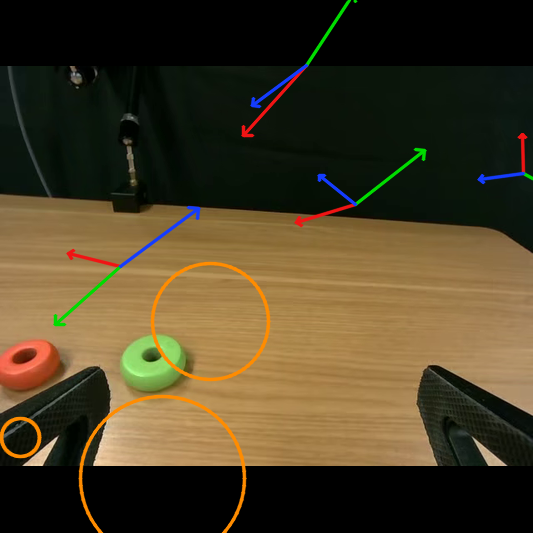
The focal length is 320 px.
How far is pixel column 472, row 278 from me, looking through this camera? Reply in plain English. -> About 46.1 centimetres from the camera.
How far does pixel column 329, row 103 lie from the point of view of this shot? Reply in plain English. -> 60.9 centimetres.
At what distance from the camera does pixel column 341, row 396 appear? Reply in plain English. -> I'd say 27.5 centimetres.
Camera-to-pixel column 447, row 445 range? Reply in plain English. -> The depth is 8.0 centimetres.
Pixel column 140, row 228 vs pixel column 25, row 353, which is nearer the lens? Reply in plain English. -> Pixel column 25, row 353 sits closer.
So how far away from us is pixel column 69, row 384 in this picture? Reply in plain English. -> Somewhere near 7.9 centimetres.
